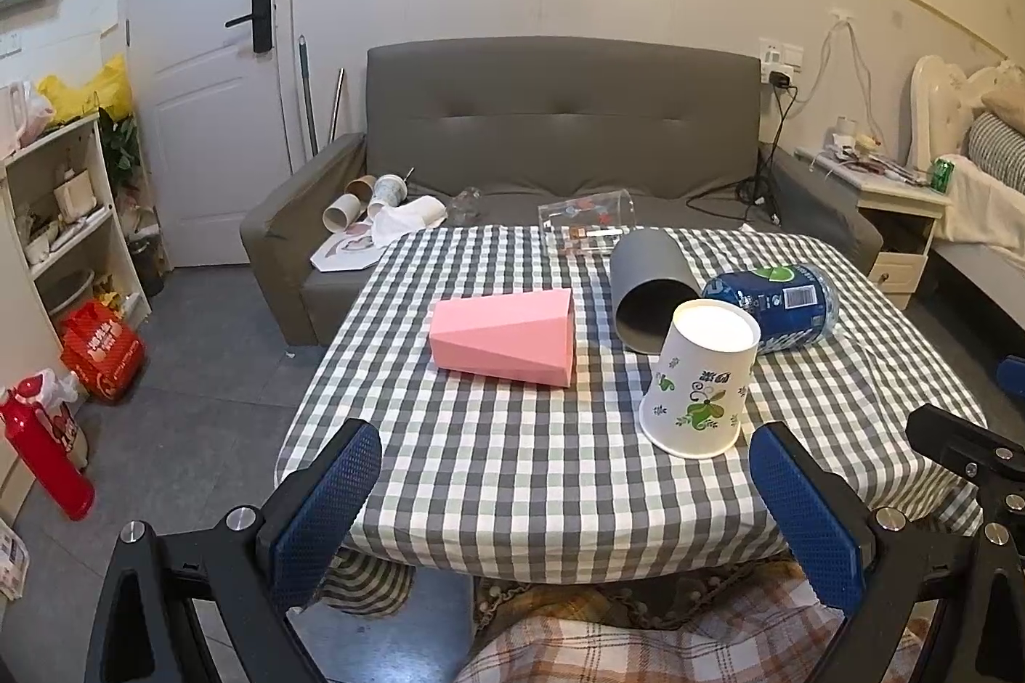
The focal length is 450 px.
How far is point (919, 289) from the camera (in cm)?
135.3
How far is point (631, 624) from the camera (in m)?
0.320
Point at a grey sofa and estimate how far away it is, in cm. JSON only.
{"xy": [560, 127], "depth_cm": 116.0}
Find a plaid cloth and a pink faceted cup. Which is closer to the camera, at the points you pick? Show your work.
Plaid cloth: pixel (633, 671), depth ~ 20.7 cm
Pink faceted cup: pixel (505, 336), depth ~ 28.9 cm
Compare the depths: 20.7 < 28.9
Closer: plaid cloth
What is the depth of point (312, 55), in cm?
108.4
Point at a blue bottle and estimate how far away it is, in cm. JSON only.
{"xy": [774, 301], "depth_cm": 31.4}
